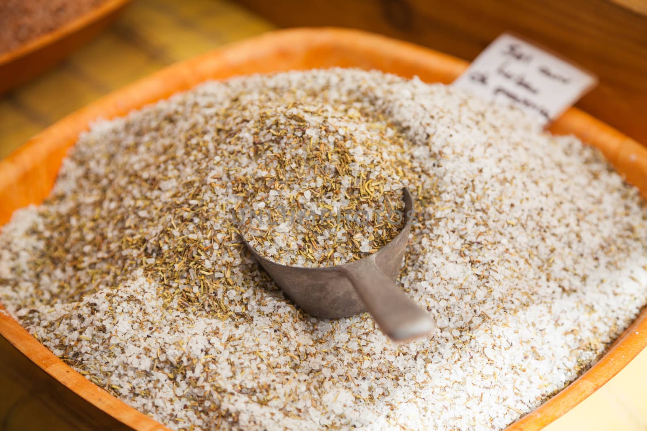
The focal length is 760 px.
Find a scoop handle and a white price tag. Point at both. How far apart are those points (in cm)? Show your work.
Scoop handle: pixel (388, 301), depth ≈ 27.1 cm
White price tag: pixel (526, 78), depth ≈ 42.3 cm
Offset in the image plane ≈ 13.9 cm
Depth offset = 42.3 − 27.1 = 15.2 cm
Distance = √(offset in the image plane² + depth offset²) = √(13.9² + 15.2²) = 20.6 cm
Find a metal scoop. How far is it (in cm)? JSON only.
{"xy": [357, 287], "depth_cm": 28.3}
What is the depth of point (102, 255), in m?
0.353
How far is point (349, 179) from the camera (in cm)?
32.1
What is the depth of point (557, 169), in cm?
37.6
